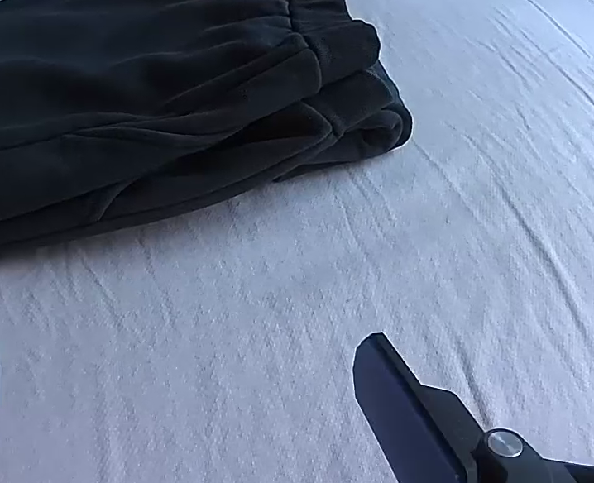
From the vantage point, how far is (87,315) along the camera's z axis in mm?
232

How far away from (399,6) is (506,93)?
14.8 cm

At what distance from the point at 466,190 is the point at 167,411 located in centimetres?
20.0

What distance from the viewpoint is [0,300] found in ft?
0.766

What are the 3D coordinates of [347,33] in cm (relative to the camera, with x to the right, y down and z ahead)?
(2.9, -10.4, 24.5)

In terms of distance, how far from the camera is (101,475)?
18.5cm

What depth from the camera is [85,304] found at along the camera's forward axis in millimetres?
236

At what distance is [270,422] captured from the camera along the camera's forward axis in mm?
205

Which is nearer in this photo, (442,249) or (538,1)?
(442,249)

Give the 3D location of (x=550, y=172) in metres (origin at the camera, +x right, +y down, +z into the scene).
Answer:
(0.165, -0.040, 0.297)

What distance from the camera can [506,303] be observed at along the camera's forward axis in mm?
241

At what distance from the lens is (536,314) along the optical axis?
23.6cm

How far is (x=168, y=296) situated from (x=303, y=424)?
0.296 feet

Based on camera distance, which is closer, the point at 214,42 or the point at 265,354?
the point at 265,354

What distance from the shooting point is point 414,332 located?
0.761 ft

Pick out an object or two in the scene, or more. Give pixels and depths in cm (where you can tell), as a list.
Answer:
- pants [128, 100]: 25.3 cm
- bed sheet [343, 398]

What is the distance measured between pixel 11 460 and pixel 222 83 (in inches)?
8.06

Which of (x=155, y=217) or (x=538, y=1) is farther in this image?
(x=538, y=1)
